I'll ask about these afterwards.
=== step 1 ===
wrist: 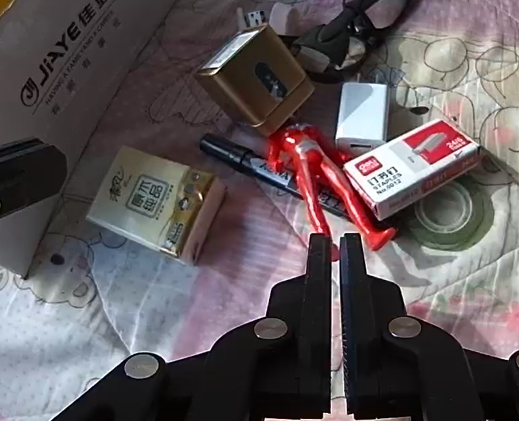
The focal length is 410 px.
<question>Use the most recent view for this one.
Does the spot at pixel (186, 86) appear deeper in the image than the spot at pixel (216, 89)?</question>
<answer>Yep.</answer>
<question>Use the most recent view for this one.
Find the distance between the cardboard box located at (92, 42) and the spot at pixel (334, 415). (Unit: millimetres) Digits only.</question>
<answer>285</answer>
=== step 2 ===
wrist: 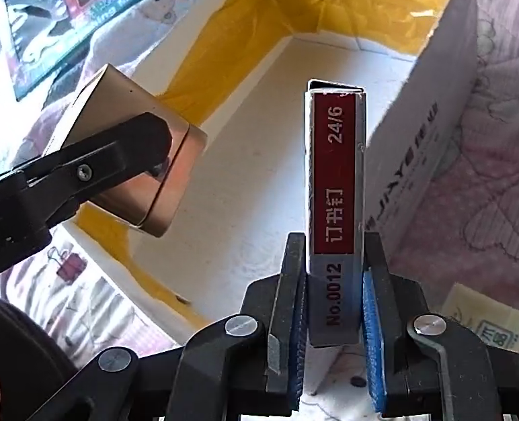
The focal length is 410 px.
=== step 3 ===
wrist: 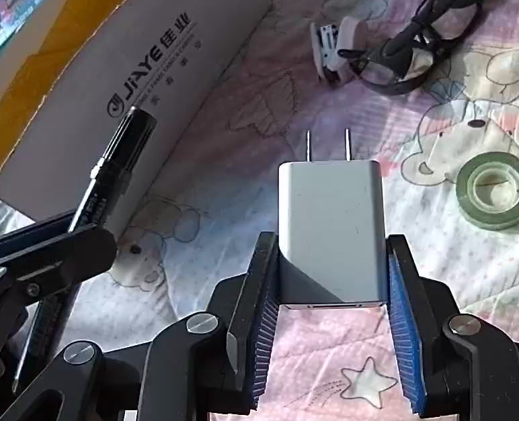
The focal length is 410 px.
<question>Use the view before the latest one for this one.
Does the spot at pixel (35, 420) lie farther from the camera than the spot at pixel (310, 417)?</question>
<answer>Nope.</answer>
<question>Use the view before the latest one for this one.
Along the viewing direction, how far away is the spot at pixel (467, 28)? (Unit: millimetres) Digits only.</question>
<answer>249</answer>
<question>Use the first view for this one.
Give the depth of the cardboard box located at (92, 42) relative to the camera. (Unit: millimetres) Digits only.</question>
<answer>269</answer>
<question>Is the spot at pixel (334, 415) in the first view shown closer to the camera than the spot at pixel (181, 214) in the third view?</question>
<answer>Yep.</answer>
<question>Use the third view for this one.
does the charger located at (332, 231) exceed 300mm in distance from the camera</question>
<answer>Nope.</answer>
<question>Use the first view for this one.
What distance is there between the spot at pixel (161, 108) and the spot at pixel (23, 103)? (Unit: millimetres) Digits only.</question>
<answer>107</answer>
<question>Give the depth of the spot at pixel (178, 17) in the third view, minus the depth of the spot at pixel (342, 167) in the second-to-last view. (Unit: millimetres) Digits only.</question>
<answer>216</answer>
